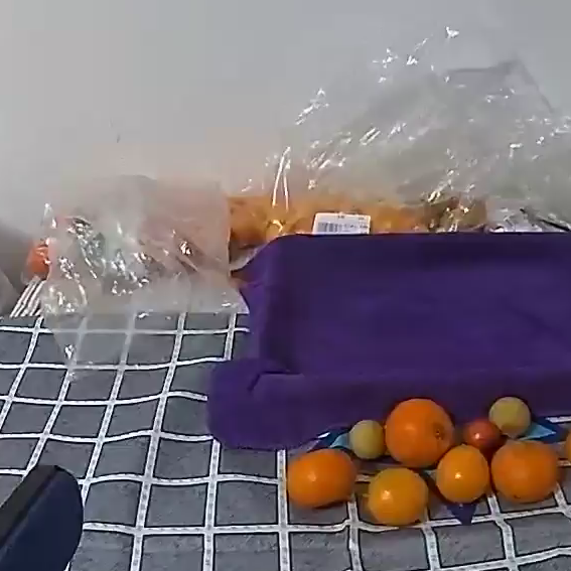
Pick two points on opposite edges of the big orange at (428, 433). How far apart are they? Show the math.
Physical size ~ 4.2 cm
Opposite edges: (385, 433), (453, 433)
Size in pixels = 453 - 385 = 68 px
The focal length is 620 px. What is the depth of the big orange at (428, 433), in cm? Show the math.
Depth = focal length * physical size / size in pixels = 620 * 4.2 / 68 = 38.3 cm
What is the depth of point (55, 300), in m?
0.486
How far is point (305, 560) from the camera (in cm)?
31.9
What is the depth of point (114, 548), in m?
0.321
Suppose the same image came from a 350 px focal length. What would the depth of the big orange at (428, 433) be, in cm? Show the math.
Depth = focal length * physical size / size in pixels = 350 * 4.2 / 68 = 21.6 cm
